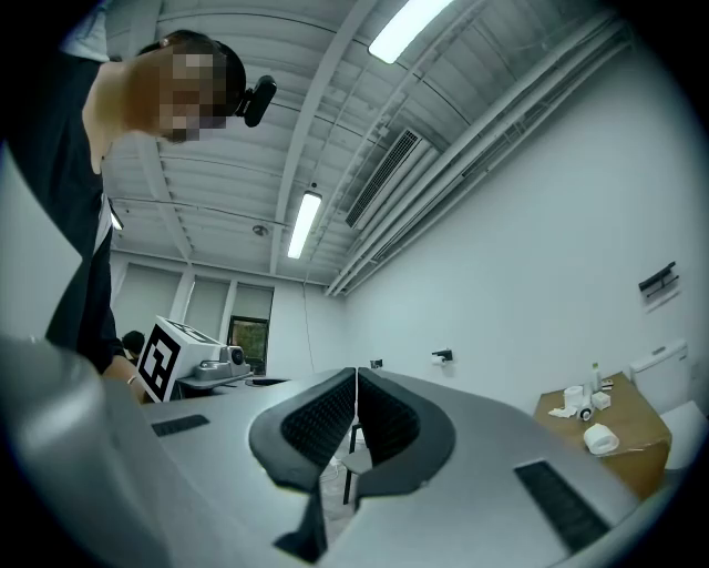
[INFO] camera proximity the spot at pixel 347,382 vs the spot at pixel 321,317: spot at pixel 347,382
[INFO] the spot at pixel 428,231 depth estimate (meters): 1.9
[INFO] the spot at pixel 314,313 depth estimate (meters): 3.3
[INFO] the spot at pixel 475,312/the spot at pixel 370,281 farther from lens: spot at pixel 370,281
[INFO] measured depth of the spot at pixel 343,219 (meters): 2.2
